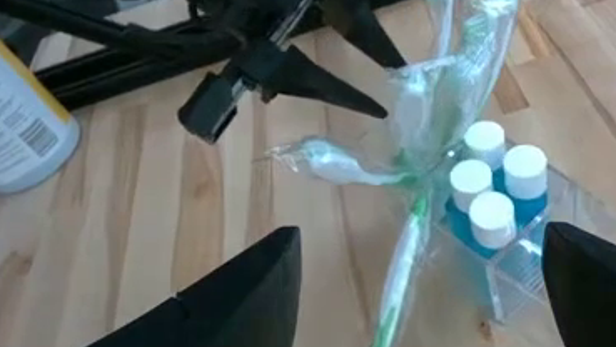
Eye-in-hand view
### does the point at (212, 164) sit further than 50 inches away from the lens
nope

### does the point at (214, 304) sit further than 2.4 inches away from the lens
yep

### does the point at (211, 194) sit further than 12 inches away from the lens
yep

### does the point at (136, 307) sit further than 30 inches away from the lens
nope

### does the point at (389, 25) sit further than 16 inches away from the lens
yep

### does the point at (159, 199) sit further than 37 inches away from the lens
nope

